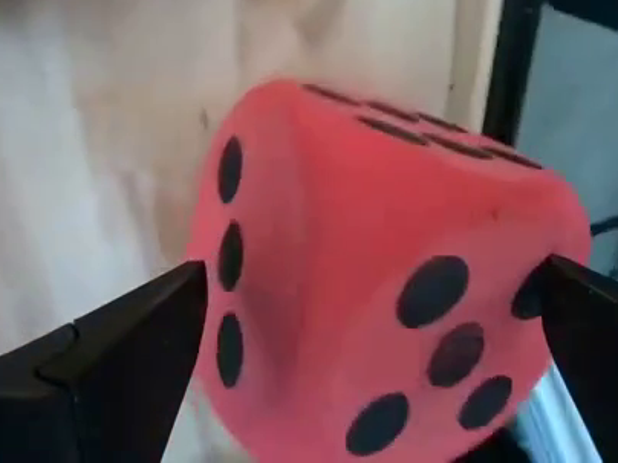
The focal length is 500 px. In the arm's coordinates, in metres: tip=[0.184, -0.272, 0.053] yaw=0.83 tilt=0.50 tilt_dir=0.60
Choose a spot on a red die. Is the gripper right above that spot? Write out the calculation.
Red die: pixel (383, 280)
Going straight down, the gripper lands at: (371, 278)
Error right in the picture ≈ -0.010 m (as if seen from straight overhead; perspective puts the point's pixel right of the landing spot)
Error up in the picture ≈ 0.015 m
Picture right, in the arm's axes = (cos(yaw), sin(yaw)) = (cos(0.83), sin(0.83)) = (0.675, 0.738)
Picture up, in the arm's axes = (-sin(yaw), cos(yaw)) = (-0.738, 0.675)
Move = error right × picture right + error up × picture up = -0.010 × (0.675, 0.738) + 0.015 × (-0.738, 0.675) = (-0.018, 0.003) m
New position = tip + move = (0.184, -0.272) + (-0.018, 0.003) = (0.166, -0.269) m
Distance to move = √((-0.018)² + 0.003²) = 0.018 m
Lined up (within 0.02 m)? 0.018 < 0.02, so yes
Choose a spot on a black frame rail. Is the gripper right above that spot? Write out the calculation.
Black frame rail: pixel (514, 5)
Going straight down, the gripper lands at: (371, 278)
Error right in the picture ≈ 0.098 m
Error up in the picture ≈ 0.047 m
Picture right, in the arm's axes = (cos(yaw), sin(yaw)) = (cos(0.83), sin(0.83)) = (0.675, 0.738)
Picture up, in the arm's axes = (-sin(yaw), cos(yaw)) = (-0.738, 0.675)
Move = error right × picture right + error up × picture up = 0.098 × (0.675, 0.738) + 0.047 × (-0.738, 0.675) = (0.031, 0.104) m
New position = tip + move = (0.184, -0.272) + (0.031, 0.104) = (0.215, -0.168) m
Distance to move = √(0.031² + 0.104²) = 0.109 m
Lined up (within 0.02 m)? 0.109 ≥ 0.02, so no
